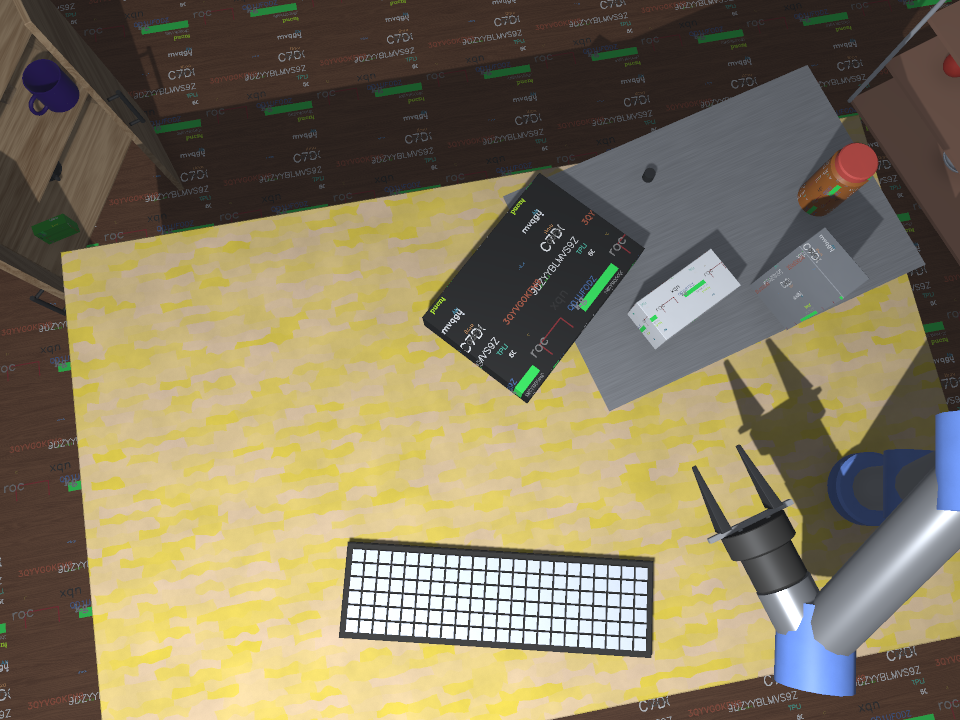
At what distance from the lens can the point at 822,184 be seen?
3.617 feet

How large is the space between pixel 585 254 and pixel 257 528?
619mm

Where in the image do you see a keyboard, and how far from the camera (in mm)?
(497, 599), 1058 mm

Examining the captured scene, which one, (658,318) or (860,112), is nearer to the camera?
(658,318)

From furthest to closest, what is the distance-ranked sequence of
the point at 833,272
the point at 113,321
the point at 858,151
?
the point at 113,321
the point at 858,151
the point at 833,272

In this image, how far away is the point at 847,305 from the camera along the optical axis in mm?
1156

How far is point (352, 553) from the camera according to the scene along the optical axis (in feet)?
3.503

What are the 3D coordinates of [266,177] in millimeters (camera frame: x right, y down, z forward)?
(-600, -513, 2126)

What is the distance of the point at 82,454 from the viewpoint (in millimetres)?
1104

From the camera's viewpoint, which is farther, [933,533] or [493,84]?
[493,84]

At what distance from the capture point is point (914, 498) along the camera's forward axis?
70.1 cm

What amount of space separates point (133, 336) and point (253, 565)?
0.388 metres

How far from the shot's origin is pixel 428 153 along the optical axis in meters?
2.144

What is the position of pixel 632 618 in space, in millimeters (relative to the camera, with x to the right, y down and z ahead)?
(212, 359, 1051)

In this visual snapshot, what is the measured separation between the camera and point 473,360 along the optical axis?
3.654 feet

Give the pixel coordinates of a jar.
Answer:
(838, 179)

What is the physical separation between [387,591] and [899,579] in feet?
2.096

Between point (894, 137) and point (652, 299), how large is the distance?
1518 millimetres

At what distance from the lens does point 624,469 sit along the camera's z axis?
110.7 cm
